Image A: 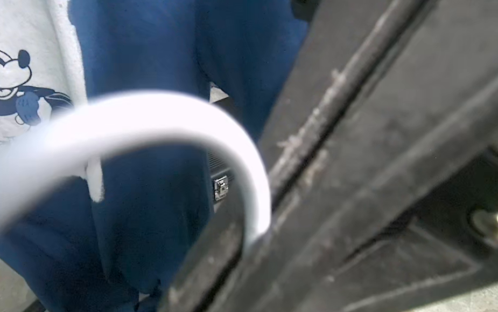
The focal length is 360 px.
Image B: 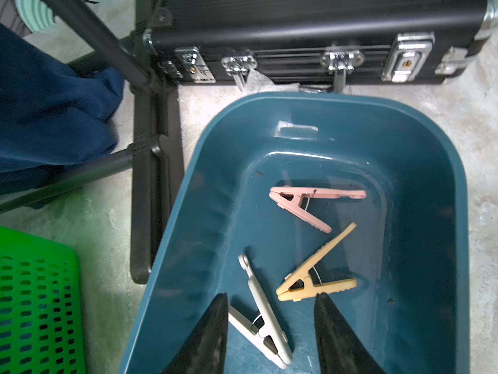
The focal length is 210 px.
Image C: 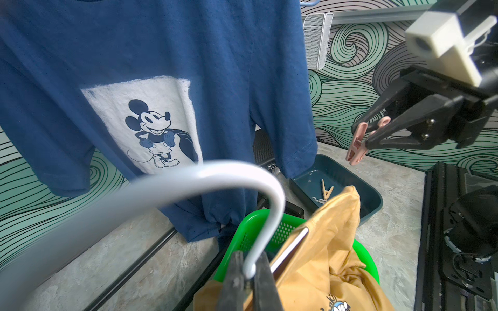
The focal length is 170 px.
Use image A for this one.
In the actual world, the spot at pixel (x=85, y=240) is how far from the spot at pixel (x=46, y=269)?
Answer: 56 mm
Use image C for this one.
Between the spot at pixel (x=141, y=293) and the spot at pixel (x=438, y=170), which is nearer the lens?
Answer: The spot at pixel (x=141, y=293)
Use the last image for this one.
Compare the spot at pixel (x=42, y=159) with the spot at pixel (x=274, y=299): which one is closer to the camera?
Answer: The spot at pixel (x=274, y=299)
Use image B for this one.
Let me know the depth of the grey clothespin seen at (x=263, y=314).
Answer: 160 mm
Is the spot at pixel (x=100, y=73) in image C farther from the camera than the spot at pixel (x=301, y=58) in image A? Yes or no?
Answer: Yes
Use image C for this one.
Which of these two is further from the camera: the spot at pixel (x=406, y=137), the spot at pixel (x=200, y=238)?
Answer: The spot at pixel (x=200, y=238)
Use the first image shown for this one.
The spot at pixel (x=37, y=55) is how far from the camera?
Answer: 267 mm
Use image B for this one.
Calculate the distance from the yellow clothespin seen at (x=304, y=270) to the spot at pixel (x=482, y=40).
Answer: 209 mm
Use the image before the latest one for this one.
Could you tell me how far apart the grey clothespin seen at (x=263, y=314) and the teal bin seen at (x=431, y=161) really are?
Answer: 152 mm
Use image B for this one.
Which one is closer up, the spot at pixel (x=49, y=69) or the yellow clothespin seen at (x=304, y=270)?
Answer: The yellow clothespin seen at (x=304, y=270)
